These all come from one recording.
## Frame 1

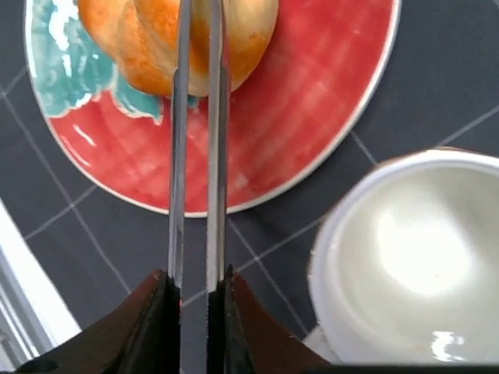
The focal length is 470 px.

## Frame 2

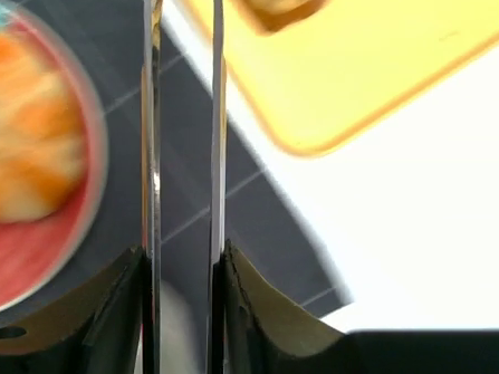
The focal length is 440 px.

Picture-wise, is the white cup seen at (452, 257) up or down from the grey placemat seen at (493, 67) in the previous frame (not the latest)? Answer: down
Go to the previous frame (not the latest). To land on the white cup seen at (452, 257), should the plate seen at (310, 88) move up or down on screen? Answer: down
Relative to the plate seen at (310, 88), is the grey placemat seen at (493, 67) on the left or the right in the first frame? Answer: right
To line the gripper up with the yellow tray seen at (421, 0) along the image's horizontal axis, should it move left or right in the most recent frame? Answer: right
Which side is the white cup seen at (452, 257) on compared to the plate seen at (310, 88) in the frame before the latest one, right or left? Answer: right
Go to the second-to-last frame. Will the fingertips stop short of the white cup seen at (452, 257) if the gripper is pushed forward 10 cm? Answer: no
